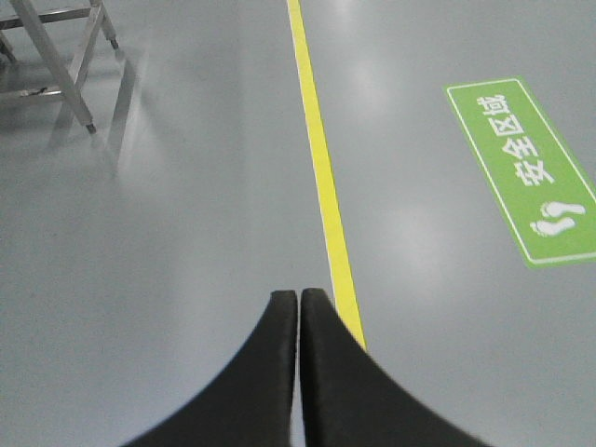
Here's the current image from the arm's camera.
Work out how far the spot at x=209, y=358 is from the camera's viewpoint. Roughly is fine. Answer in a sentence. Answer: It's 109 cm away.
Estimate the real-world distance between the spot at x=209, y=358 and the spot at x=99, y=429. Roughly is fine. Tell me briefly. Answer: Best guess: 27 cm.
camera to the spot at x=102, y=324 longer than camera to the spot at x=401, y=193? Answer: No
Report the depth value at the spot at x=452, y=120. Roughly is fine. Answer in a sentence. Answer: I'd say 154 cm.
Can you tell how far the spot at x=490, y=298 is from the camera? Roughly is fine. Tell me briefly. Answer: 114 cm or so.
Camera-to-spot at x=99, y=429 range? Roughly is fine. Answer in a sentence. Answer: I'd say 101 cm.
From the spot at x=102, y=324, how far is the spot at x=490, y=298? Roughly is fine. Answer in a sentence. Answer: I get 96 cm.
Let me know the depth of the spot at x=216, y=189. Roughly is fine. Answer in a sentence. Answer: It's about 142 cm away.
